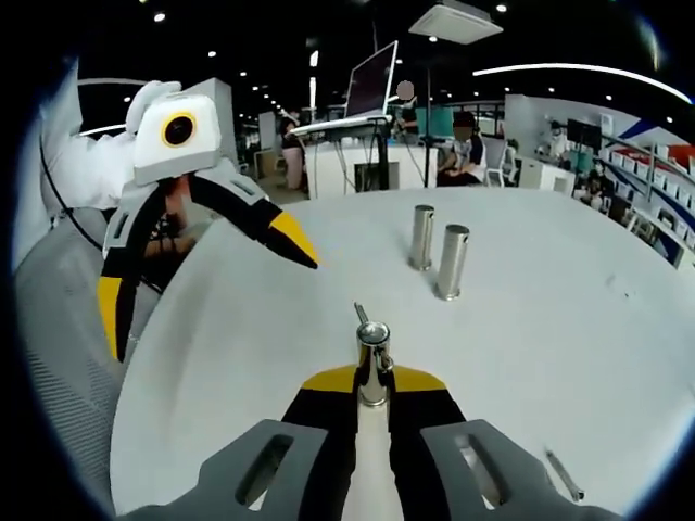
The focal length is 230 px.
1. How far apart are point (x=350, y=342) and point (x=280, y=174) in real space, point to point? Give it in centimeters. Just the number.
488.3
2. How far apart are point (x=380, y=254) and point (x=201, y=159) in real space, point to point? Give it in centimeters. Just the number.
21.0
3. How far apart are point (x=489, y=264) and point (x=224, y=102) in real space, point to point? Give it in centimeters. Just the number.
545.5
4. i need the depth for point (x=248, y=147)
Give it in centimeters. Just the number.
416.0
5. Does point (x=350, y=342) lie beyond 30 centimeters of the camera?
Nope
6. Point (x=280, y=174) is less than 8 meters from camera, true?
Yep
